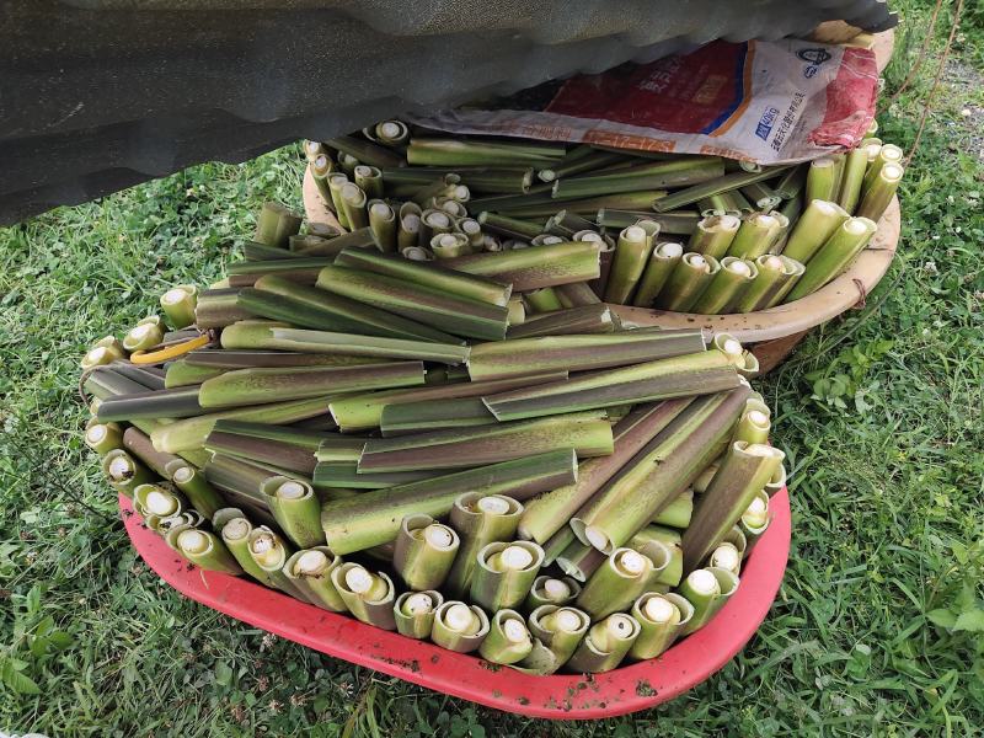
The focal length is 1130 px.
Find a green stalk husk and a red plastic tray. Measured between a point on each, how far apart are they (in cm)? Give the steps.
Green stalk husk: at (621, 386), depth: about 109.4 cm
Red plastic tray: at (479, 672), depth: about 100.4 cm
Difference in the image plane: about 28.8 cm
Depth difference = 109.4 - 100.4 = 9.0 cm
Straight-line distance = sqrt(difference in the image plane^2 + depth difference^2) = sqrt(28.8^2 + 9.0^2) = 30.2 cm
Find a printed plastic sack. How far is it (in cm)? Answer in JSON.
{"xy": [700, 102], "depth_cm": 144.1}
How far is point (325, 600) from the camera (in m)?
1.033
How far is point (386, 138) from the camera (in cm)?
142.2
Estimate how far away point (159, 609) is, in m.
1.253
